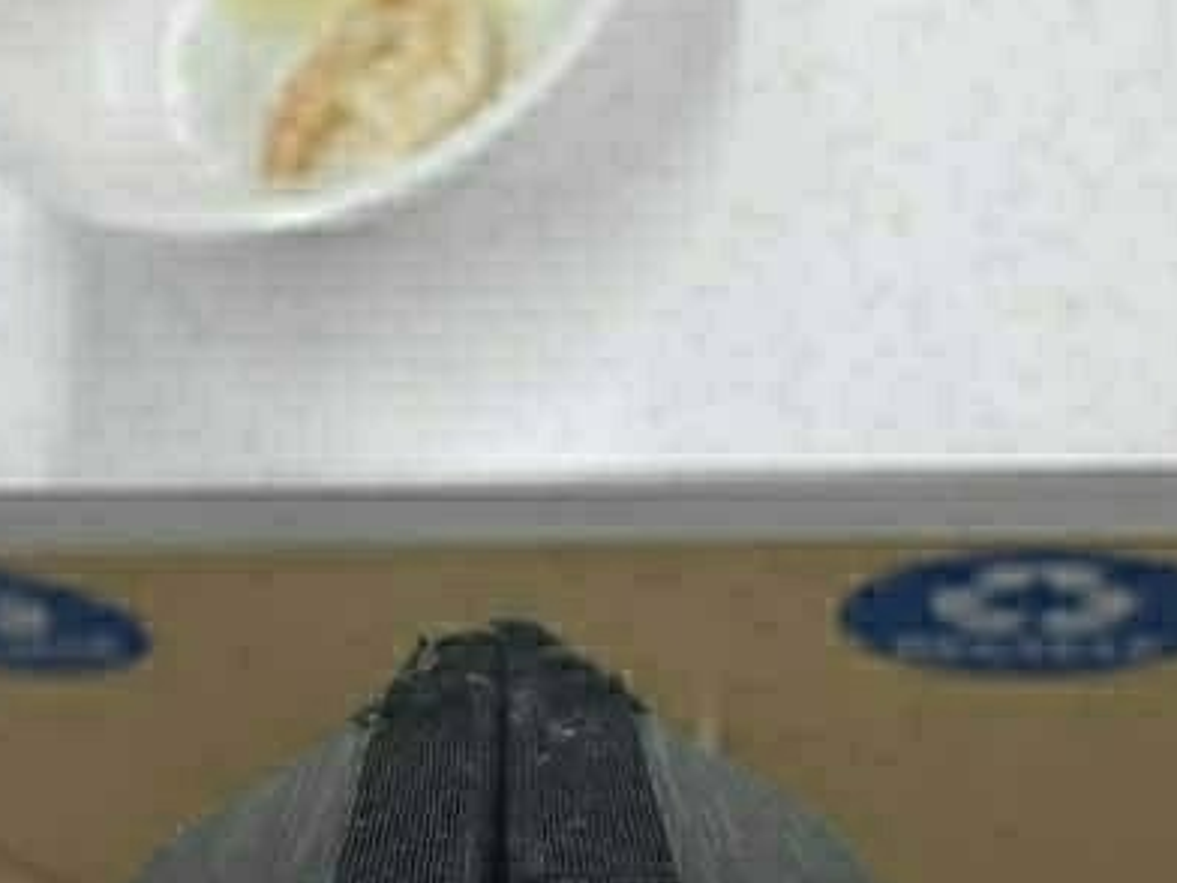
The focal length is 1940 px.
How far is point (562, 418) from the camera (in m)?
0.384
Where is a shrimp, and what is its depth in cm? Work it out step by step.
Position in the image: (406, 67)
Endpoints: (288, 185), (471, 3)
Apparent size = sqrt((471 - 288)**2 + (185 - 3)**2) = 258 px
Physical size ~ 5.5 cm
Depth = focal length * physical size / apparent size = 1940 * 5.5 / 258 = 41.4 cm
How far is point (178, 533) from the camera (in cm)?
42.1
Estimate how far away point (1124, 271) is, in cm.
36.7
